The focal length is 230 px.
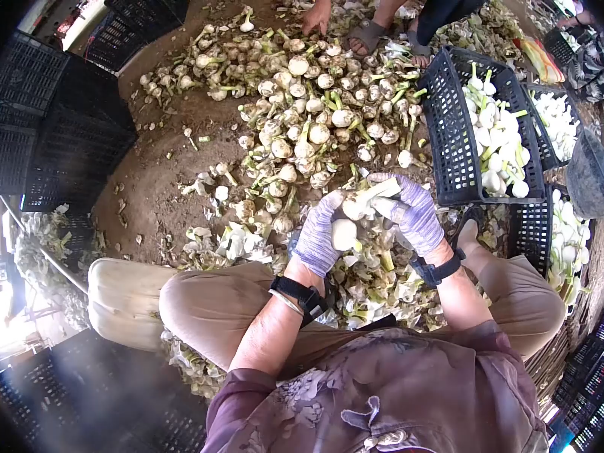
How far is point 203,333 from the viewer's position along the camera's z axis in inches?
11.74

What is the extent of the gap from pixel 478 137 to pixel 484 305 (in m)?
0.483

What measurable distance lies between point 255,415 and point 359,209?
290 millimetres

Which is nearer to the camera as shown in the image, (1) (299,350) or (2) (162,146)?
(1) (299,350)

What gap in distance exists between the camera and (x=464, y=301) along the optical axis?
263mm

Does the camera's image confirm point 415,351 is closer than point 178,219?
Yes

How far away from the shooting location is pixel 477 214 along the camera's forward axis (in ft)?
1.896

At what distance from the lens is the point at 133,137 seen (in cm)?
72.6

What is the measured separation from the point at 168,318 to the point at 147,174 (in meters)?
0.668

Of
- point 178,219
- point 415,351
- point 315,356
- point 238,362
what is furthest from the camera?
point 178,219

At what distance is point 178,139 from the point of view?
2.295ft

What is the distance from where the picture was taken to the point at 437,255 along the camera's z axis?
11.27 inches

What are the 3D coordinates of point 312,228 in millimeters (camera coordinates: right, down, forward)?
(14, 2, 316)

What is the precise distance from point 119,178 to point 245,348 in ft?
2.981

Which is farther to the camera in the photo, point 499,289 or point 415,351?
point 499,289

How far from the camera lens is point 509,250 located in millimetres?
584

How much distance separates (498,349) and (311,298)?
0.286 metres

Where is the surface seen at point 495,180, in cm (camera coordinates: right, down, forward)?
(51.6, -12.4, 44.7)

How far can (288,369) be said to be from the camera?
1.107 ft

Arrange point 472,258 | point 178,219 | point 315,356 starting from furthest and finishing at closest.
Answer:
point 178,219, point 472,258, point 315,356

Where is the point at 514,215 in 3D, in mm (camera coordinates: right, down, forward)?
(759, -42, 565)

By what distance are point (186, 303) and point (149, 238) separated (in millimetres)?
594

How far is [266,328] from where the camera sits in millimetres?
300
